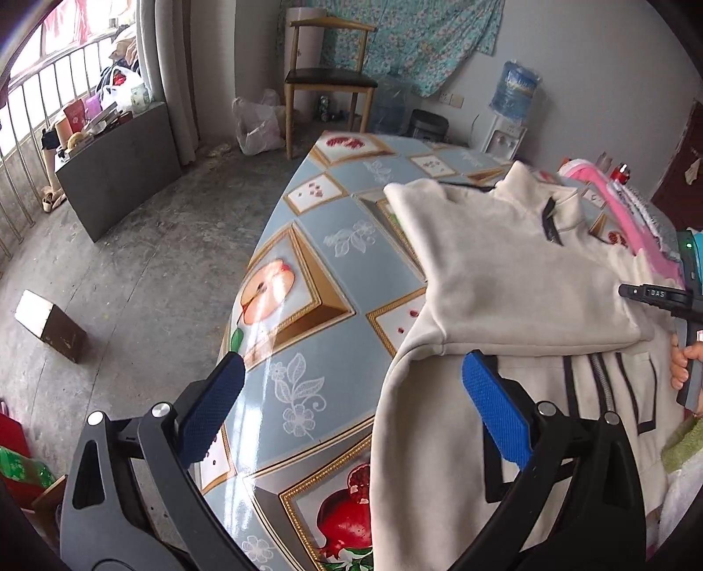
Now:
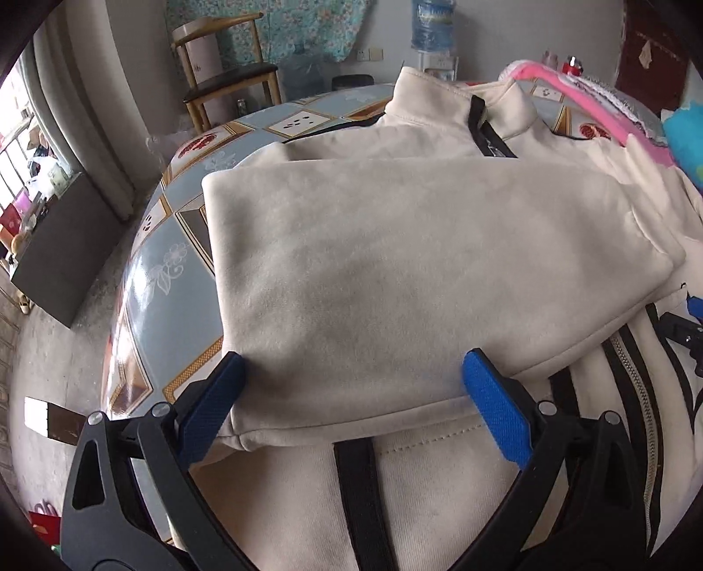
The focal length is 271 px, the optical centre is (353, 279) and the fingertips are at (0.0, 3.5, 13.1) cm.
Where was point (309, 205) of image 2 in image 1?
[464, 236]
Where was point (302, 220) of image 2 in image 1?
[462, 243]
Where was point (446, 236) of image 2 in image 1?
[527, 279]
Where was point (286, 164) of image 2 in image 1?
[449, 204]
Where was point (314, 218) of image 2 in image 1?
[468, 245]
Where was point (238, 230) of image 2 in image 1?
[429, 234]
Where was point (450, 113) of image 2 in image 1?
[534, 204]
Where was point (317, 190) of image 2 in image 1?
[468, 229]
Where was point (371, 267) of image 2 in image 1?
[497, 280]
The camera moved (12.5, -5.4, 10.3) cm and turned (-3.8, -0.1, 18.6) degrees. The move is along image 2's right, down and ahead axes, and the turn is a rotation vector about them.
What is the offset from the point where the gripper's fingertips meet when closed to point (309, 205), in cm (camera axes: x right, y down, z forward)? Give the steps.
Same point in image 1: (464, 236)
Lens distortion: too large to triangulate
Depth by eye ≈ 16.6 cm
Right of the camera ≈ -2.8 cm
Down from the camera ≈ -4.7 cm
From the fingertips = (right, down, depth) − fingertips = (-2.8, -4.7, 16.6) − (0.0, 3.5, 13.1) = (-2.8, -8.2, 3.5) cm
Between the fingers? no
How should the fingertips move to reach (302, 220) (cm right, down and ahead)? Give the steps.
Same point in image 1: (462, 243)
Lens distortion: too large to triangulate
Depth by eye ≈ 15.7 cm
Right of the camera ≈ -3.1 cm
Down from the camera ≈ -3.6 cm
From the fingertips = (right, down, depth) − fingertips = (-3.1, -3.6, 15.7) − (0.0, 3.5, 13.1) = (-3.1, -7.1, 2.6) cm
Between the fingers? no
